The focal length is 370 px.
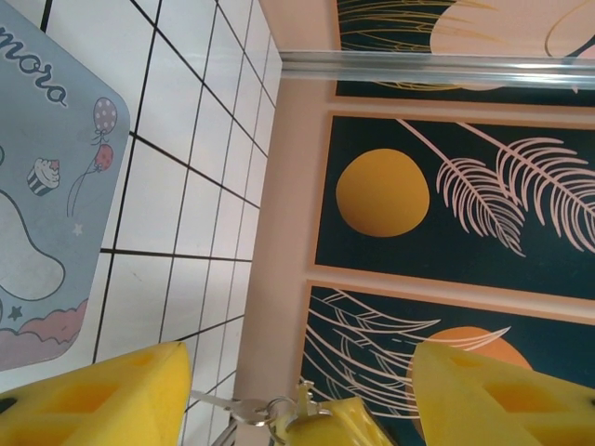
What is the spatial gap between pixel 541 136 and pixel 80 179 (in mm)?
767

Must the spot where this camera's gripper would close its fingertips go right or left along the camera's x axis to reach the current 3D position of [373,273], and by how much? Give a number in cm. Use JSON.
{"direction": "right", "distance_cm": 14.7}

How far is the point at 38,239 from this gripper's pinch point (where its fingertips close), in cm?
12.2

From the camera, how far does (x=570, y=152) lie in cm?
66.2

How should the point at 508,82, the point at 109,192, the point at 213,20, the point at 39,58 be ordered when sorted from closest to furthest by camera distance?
the point at 39,58, the point at 109,192, the point at 213,20, the point at 508,82

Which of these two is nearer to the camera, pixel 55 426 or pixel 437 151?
pixel 55 426

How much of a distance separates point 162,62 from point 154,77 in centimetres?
2.0

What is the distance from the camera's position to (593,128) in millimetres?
660

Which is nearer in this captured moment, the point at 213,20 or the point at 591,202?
the point at 213,20

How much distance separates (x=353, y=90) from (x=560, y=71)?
0.375 metres

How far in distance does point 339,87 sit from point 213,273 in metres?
0.479

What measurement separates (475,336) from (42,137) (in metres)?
0.703

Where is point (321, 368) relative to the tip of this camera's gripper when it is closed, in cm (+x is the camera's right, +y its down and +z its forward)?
(4.7, 23.9, 60.6)

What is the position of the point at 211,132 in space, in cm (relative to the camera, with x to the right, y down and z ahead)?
(-10.5, -11.5, 45.7)

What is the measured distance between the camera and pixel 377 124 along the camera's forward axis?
2.424ft

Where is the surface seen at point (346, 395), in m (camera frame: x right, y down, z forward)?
(0.095, 0.319, 0.684)

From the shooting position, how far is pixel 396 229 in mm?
706

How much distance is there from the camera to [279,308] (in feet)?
2.385

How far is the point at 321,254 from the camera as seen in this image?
72.7 cm

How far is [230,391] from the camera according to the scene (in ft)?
2.115

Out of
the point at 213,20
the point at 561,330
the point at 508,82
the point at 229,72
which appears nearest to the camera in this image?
the point at 213,20

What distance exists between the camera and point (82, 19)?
0.804 feet

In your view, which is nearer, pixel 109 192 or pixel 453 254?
pixel 109 192

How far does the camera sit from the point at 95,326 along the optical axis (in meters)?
0.293

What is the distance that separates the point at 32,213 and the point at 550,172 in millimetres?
777

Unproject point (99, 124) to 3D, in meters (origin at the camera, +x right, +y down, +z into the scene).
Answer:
(-0.092, -0.047, 0.171)

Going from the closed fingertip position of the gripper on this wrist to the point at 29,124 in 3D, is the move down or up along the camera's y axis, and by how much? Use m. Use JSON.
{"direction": "up", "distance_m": 0.072}
